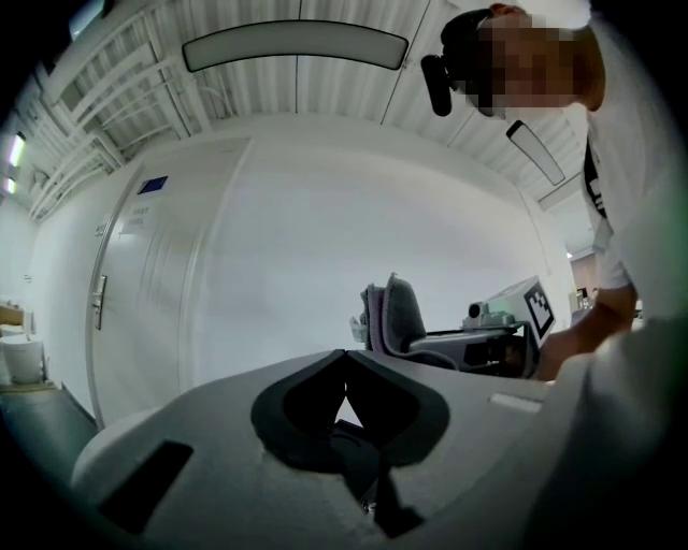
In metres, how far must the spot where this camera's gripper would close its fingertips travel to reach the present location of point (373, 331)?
0.027

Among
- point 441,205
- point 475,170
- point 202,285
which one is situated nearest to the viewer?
point 202,285

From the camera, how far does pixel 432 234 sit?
83.4cm

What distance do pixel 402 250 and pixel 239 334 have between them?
0.805 metres

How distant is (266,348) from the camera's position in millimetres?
544

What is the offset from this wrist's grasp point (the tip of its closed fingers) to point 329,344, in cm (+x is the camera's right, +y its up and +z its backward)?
(-6.3, -22.3, -47.5)

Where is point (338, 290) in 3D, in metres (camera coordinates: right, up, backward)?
(-0.024, -0.076, -0.654)

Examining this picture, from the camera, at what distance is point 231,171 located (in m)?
0.726

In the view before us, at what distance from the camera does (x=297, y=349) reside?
22.11 inches

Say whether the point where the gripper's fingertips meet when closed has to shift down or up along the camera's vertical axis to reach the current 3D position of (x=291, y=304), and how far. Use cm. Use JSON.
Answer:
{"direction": "down", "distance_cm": 7.4}

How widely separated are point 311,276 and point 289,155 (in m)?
0.767

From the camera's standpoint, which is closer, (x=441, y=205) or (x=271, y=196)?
(x=271, y=196)

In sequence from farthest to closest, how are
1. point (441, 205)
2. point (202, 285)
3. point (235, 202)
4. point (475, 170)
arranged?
point (475, 170), point (441, 205), point (235, 202), point (202, 285)

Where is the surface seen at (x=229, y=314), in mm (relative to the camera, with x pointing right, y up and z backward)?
(-452, -168, -554)

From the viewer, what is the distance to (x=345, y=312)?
632 millimetres

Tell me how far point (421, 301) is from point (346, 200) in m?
0.620

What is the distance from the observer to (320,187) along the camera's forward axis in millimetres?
787

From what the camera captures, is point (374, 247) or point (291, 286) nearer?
point (291, 286)

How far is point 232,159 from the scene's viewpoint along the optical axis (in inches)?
29.68

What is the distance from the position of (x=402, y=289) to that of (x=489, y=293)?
3.594 ft

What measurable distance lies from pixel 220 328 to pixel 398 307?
2.264 feet

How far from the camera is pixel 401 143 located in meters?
1.061

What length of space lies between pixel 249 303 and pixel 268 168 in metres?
0.739

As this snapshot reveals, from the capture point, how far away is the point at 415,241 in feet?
2.611

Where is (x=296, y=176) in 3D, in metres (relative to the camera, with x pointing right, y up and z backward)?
(-0.257, 0.515, -0.782)

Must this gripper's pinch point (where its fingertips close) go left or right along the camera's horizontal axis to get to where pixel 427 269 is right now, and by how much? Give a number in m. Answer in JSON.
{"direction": "right", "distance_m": 0.411}

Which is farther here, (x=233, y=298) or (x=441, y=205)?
(x=441, y=205)
